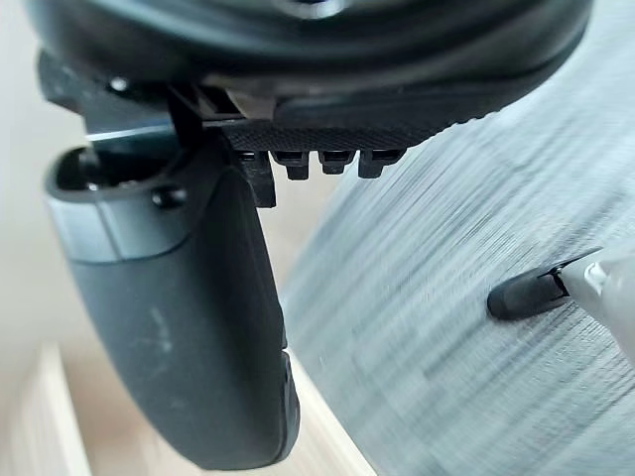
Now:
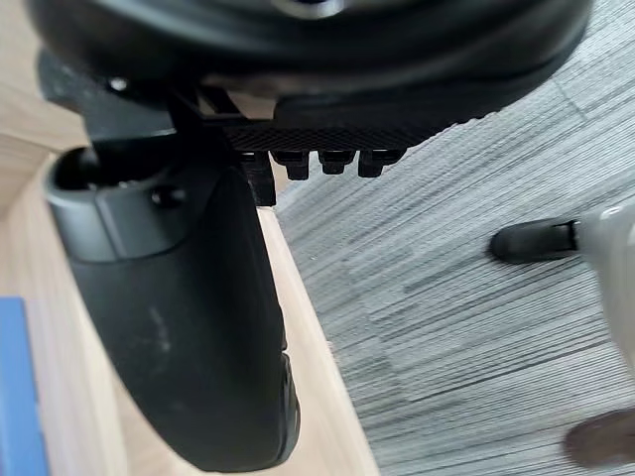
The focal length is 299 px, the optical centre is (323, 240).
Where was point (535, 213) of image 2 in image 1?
[517, 267]
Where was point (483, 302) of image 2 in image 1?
[504, 368]
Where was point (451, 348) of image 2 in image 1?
[490, 426]
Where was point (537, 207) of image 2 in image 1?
[517, 261]
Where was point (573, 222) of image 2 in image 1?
[555, 270]
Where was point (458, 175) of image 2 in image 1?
[433, 246]
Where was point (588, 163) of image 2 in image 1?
[545, 209]
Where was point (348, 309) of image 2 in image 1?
[372, 408]
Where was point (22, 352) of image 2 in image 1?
out of view
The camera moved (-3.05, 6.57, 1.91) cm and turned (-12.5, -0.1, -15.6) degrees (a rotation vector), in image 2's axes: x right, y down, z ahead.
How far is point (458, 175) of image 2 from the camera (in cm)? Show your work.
Match in image 1: (433, 246)
Lens distortion: small
Without the rotation = (433, 246) rotated by (12.5, 0.1, 15.6) degrees = (438, 211)
Shift in y = 211 - 175 = 36 px
Pixels from centre = 211 - 240 = -29 px
Depth = (focal length · move down - pixels from centre · move ahead) / shift = (299 · 6.57 - (-29) · 1.91) / 36 = (1964.43 - (-55.39)) / 36 = 2019.82 / 36 = 56.1 cm
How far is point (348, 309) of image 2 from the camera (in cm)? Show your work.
Match in image 1: (372, 408)
Lens distortion: small
Without the rotation = (372, 408) rotated by (12.5, 0.1, 15.6) degrees = (334, 337)
Shift in y = 337 - 309 = 28 px
Pixels from centre = 337 - 240 = 97 px
Depth = (focal length · move down - pixels from centre · move ahead) / shift = (299 · 6.57 - 97 · 1.91) / 28 = (1964.43 - 185.27) / 28 = 1779.16 / 28 = 63.5 cm
